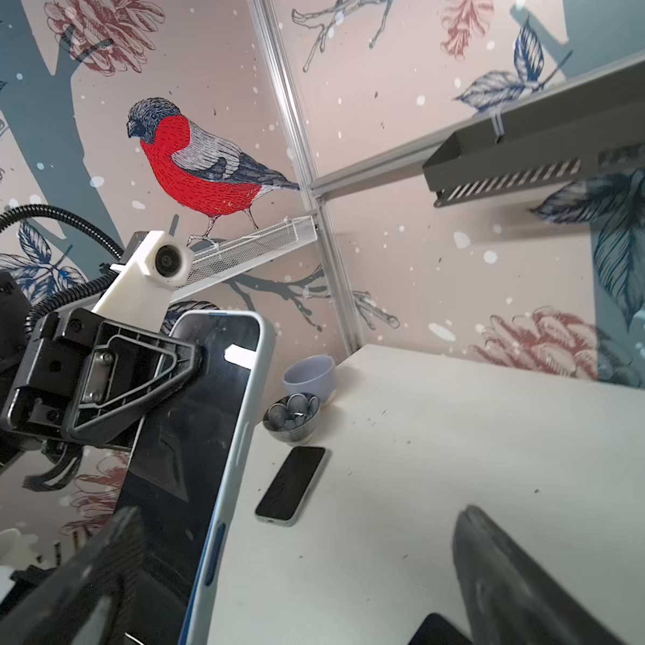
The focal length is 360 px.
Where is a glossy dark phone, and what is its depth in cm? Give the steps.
Location: (292, 482)
Edge pixels: (271, 522), (310, 446)
Size in the image = √((310 - 271)² + (522 - 446)²) = 85 px
Real size ≈ 14.0 cm
Depth = focal length · real size / size in the image = 360 · 14.0 / 85 = 59.3 cm
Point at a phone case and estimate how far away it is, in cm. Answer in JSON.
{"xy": [202, 596], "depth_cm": 14.1}
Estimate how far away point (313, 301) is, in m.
0.962
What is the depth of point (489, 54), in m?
0.550
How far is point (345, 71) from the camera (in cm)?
74.3
